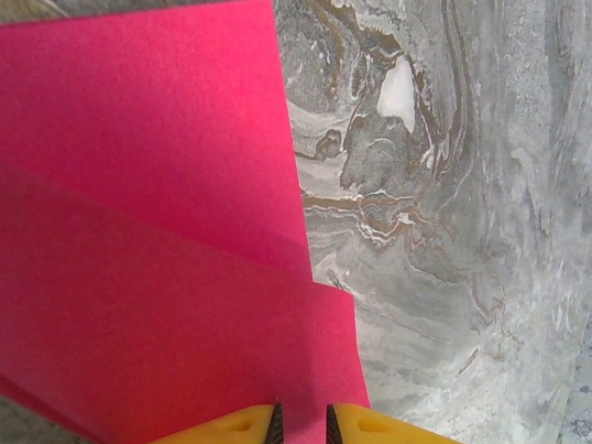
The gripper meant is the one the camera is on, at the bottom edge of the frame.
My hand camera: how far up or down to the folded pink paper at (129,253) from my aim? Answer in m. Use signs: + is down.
-0.046
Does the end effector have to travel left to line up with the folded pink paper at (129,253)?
Yes
